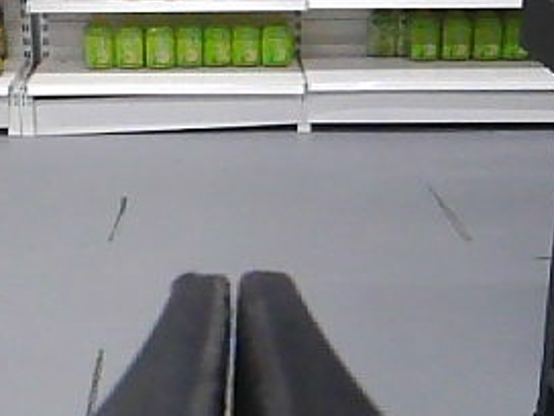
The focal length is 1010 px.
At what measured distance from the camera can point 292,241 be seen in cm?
245.1

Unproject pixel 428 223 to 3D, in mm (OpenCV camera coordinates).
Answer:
(377, 36, 2569)

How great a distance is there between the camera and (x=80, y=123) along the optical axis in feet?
10.35

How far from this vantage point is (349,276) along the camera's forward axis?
2.29 metres

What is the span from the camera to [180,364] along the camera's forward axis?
9.5 cm

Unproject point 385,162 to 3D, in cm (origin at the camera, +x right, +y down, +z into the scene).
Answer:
(31.6, -13.4, 296.6)

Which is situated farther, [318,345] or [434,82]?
[434,82]

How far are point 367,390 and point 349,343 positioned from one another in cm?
16.0

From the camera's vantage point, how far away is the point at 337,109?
10.478 feet

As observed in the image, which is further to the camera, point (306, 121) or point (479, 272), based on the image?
point (306, 121)

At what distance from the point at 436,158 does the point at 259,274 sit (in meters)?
2.94

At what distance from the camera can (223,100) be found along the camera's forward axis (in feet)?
10.36

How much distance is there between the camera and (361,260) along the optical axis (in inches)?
93.13

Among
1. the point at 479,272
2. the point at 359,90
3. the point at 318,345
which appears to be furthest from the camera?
the point at 359,90

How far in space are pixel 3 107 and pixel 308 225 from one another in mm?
1154

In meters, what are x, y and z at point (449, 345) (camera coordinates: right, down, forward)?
(0.330, 0.263, 2.021)

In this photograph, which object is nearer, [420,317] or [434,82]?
[420,317]

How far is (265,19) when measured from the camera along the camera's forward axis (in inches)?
129.37

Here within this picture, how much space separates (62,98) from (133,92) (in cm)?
22.5

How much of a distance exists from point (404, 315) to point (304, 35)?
1.59 metres

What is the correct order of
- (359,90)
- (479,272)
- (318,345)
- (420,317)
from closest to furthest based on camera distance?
(318,345) < (420,317) < (479,272) < (359,90)

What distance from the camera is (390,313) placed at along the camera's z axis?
2135 millimetres

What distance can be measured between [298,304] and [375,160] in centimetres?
289.4
